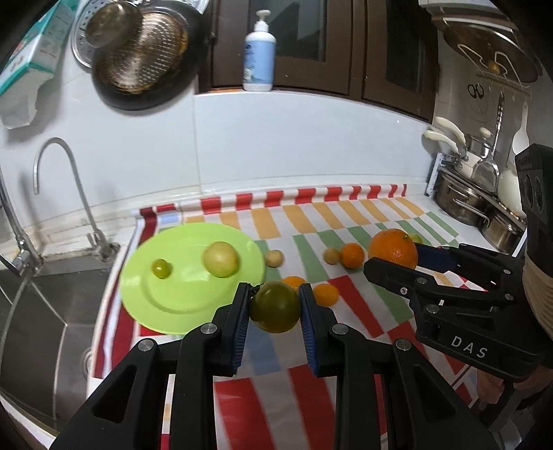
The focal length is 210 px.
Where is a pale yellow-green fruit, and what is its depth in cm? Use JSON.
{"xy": [220, 259], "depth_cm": 27.4}
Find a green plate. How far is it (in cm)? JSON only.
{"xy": [179, 301], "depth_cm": 25.6}
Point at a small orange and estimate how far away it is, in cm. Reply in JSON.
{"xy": [352, 255], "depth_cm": 30.8}
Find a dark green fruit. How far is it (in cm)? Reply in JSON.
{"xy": [274, 307], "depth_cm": 10.0}
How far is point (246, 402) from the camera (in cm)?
16.3
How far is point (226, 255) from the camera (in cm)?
27.8
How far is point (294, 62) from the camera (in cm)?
36.6
